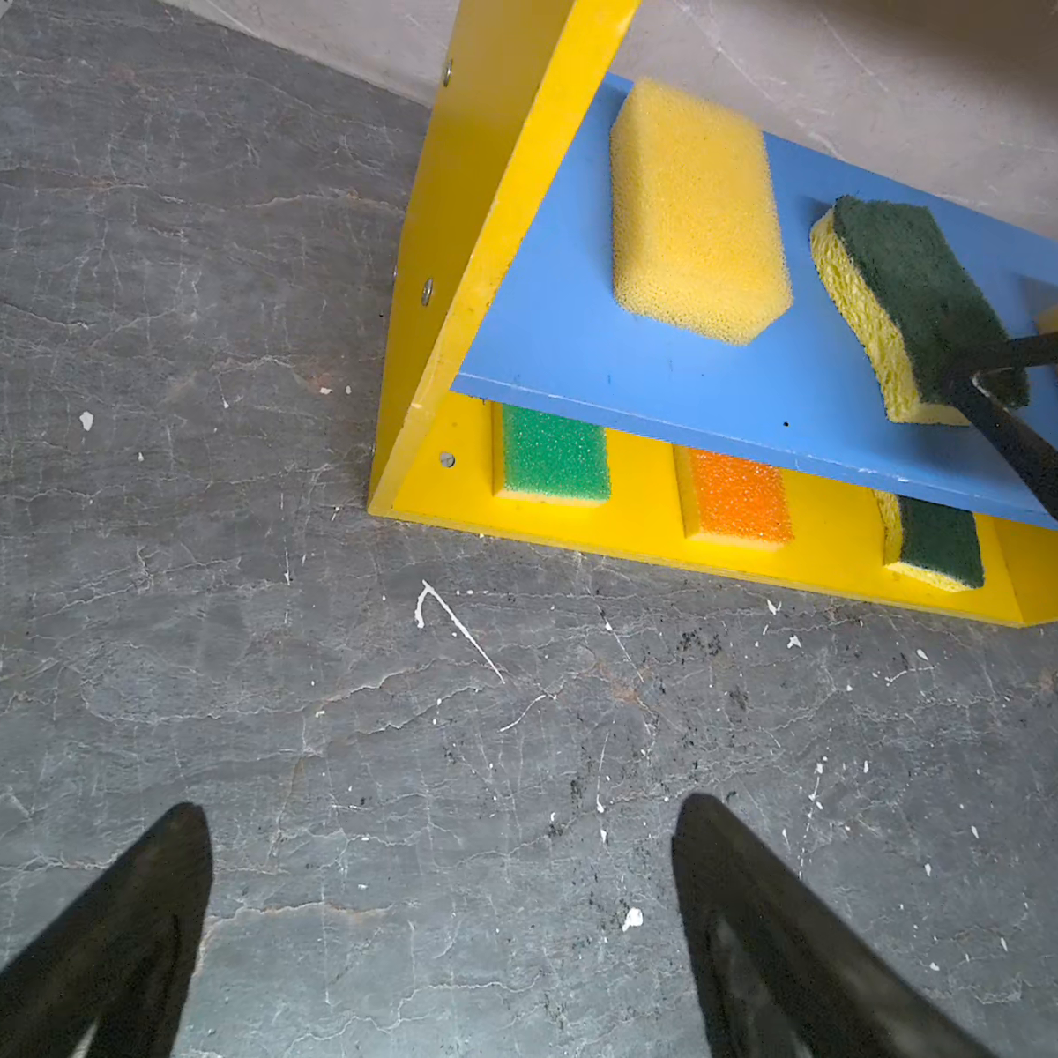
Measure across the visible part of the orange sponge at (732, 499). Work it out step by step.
Physical size ~ 7.5 cm
Opposite edges: (679, 491), (788, 508)
Size in pixels = sqrt((788 - 679)**2 + (508 - 491)**2) = 110 px
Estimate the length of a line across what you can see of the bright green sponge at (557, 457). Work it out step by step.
Physical size ~ 7.2 cm
Opposite edges: (494, 450), (608, 463)
Size in pixels = sqrt((608 - 494)**2 + (463 - 450)**2) = 115 px
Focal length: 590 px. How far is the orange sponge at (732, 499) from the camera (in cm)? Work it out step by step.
Distance from the camera = focal length * physical size / size in pixels = 590 * 7.5 / 110 = 40.2 cm
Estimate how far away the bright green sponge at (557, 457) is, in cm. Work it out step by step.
Distance from the camera = focal length * physical size / size in pixels = 590 * 7.2 / 115 = 36.9 cm
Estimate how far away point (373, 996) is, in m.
0.265
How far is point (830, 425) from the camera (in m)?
0.267
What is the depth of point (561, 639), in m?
0.351
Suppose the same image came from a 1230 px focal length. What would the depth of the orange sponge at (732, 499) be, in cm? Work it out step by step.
Distance from the camera = focal length * physical size / size in pixels = 1230 * 7.5 / 110 = 83.9 cm
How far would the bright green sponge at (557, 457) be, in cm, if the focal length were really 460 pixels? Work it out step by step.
Distance from the camera = focal length * physical size / size in pixels = 460 * 7.2 / 115 = 28.8 cm
